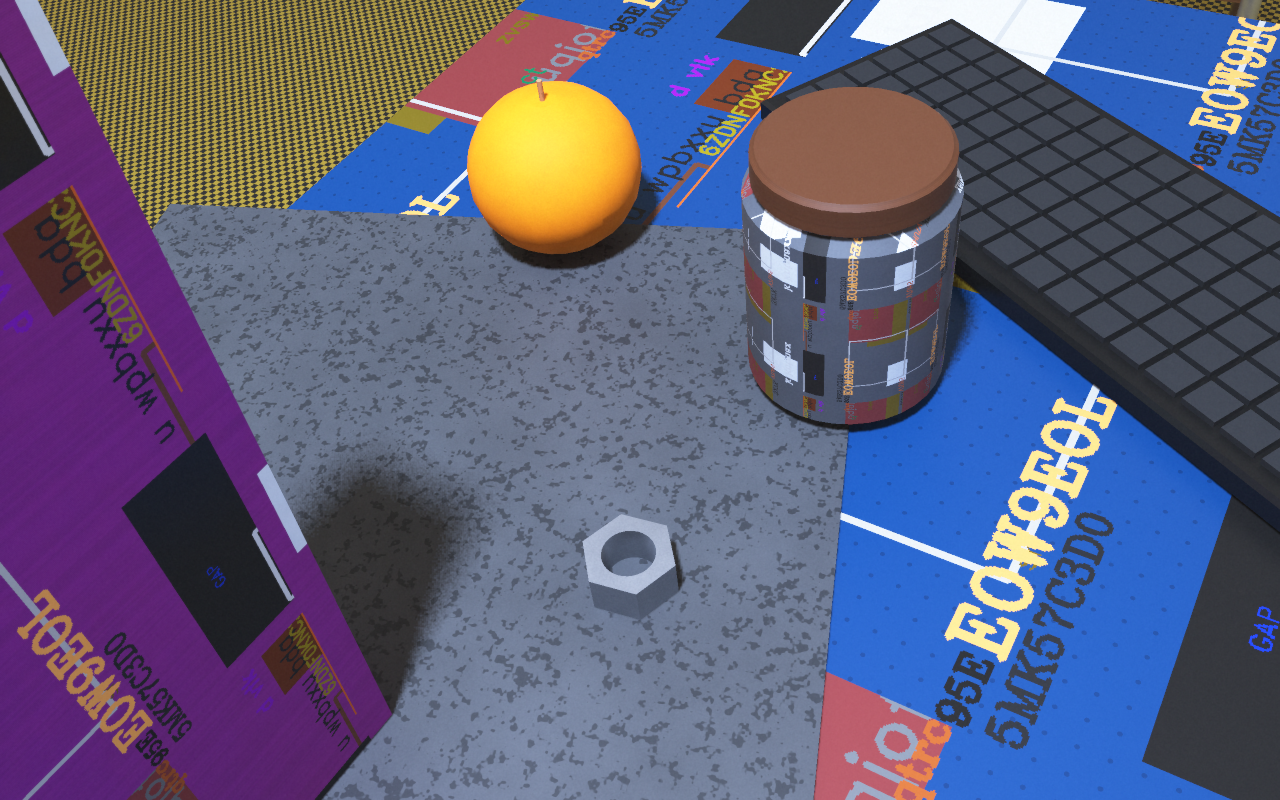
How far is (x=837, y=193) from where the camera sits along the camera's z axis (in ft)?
1.406

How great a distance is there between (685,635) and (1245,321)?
10.51 inches

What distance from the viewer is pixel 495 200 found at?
21.92 inches

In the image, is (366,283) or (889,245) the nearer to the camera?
(889,245)

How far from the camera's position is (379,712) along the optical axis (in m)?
0.427

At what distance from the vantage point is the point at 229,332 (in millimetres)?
583

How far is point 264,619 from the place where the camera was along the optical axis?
356 millimetres

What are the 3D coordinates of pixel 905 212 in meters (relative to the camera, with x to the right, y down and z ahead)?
(0.092, -0.065, 0.427)

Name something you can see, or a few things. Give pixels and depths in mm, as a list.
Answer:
- jar [850,252]: 435 mm

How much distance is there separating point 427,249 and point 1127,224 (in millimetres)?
330

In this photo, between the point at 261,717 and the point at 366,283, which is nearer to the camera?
the point at 261,717

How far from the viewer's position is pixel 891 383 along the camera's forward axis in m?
0.484

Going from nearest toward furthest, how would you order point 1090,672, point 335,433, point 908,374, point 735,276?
1. point 1090,672
2. point 908,374
3. point 335,433
4. point 735,276

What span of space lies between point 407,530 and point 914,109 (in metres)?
0.255

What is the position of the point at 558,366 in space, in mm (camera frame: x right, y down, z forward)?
(-36, -15, 546)

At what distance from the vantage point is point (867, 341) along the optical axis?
46.4 centimetres

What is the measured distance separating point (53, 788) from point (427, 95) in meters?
0.486

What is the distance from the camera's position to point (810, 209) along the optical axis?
0.428 metres
